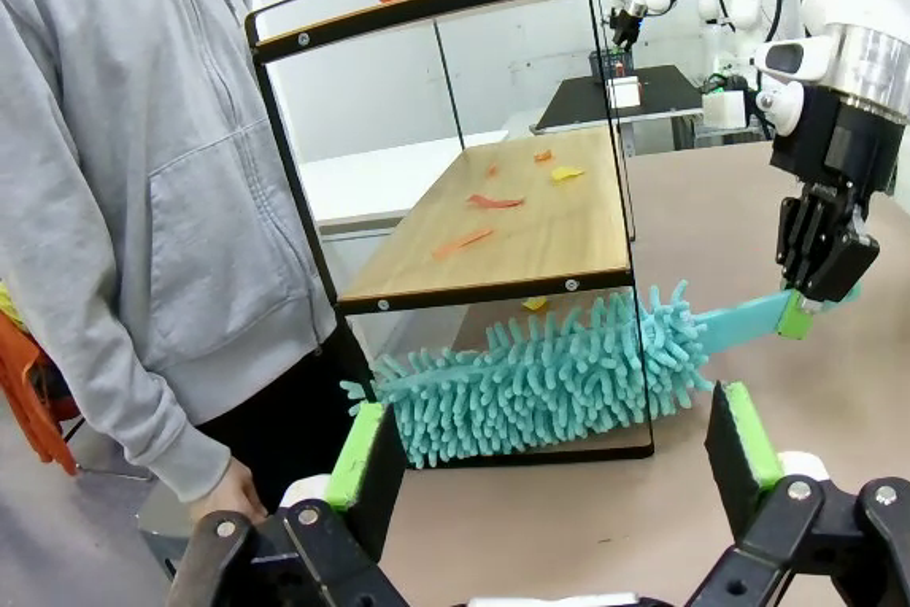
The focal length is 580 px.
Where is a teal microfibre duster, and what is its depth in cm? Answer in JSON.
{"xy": [551, 383], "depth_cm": 40.4}
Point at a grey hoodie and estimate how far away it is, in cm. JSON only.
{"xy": [156, 266], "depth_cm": 44.9}
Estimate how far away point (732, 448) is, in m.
0.118
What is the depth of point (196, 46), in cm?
49.8
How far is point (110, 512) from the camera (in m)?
1.391
